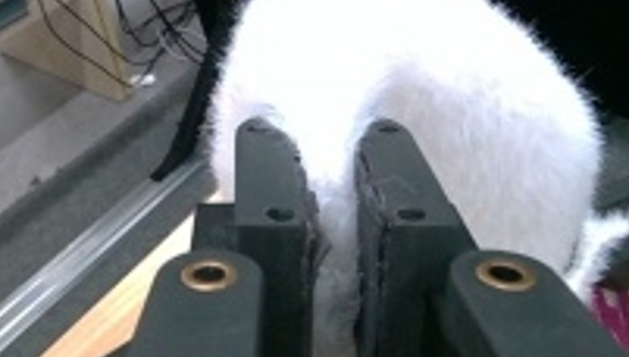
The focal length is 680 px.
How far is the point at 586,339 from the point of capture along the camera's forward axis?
6.4 centimetres

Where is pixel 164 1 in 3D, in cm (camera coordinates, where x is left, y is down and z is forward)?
(46.8, -55.0, 204.3)

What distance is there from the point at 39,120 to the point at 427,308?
175.0 cm

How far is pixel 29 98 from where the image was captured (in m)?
1.743

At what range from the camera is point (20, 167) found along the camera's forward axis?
154.4 cm

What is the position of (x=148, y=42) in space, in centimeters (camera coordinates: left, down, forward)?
(47.3, -38.7, 187.4)

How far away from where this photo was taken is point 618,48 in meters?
1.284

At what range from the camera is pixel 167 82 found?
1746 mm

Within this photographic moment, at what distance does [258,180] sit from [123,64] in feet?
5.462

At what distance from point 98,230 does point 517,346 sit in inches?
55.23

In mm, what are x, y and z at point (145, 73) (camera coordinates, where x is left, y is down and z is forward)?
(457, -283, 1780)

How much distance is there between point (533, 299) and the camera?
0.070 metres

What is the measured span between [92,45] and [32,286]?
619 millimetres

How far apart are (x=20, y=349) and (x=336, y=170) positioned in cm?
125.5

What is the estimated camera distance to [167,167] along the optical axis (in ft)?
4.891

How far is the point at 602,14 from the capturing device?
1254mm

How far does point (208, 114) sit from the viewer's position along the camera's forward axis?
1446 millimetres
